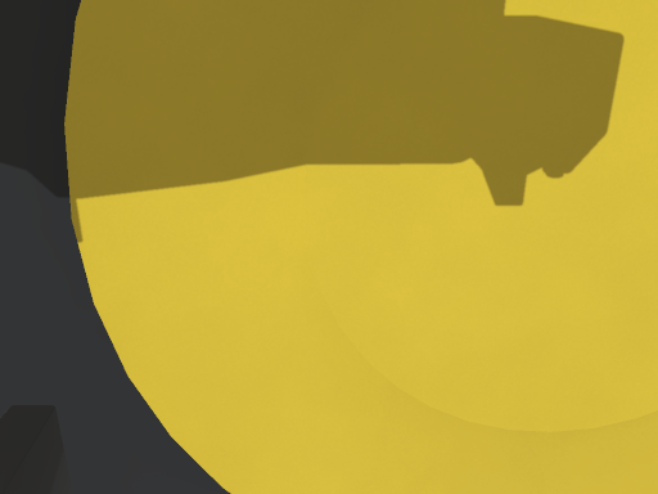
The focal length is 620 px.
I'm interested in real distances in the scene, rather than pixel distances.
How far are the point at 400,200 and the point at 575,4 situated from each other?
62 mm

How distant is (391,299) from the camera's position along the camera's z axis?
0.573 feet

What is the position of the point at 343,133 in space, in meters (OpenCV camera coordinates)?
(0.004, -0.029, 0.156)

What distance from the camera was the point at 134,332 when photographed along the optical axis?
16.4 centimetres

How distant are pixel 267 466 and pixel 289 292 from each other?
0.055m

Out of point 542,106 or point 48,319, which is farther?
point 48,319

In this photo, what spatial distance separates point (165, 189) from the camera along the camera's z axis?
151mm

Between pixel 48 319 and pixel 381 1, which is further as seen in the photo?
pixel 48 319

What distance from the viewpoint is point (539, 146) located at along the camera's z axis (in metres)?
0.159

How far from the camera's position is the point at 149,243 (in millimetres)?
156

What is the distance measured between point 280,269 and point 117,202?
4.5cm

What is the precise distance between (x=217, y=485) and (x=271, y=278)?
0.270ft

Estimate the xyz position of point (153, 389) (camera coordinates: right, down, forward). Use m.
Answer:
(-0.048, 0.039, 0.170)

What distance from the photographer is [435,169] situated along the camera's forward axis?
16.0 cm

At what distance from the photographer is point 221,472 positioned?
182mm

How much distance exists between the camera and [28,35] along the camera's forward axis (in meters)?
0.148

